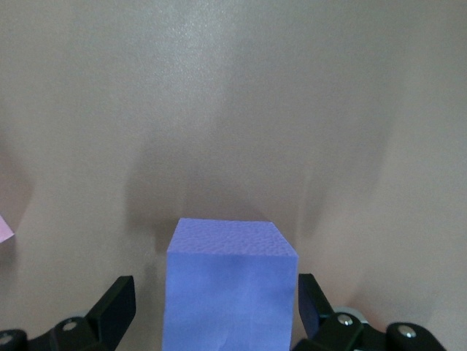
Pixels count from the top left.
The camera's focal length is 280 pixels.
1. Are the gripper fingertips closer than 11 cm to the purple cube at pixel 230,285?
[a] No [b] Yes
[b]
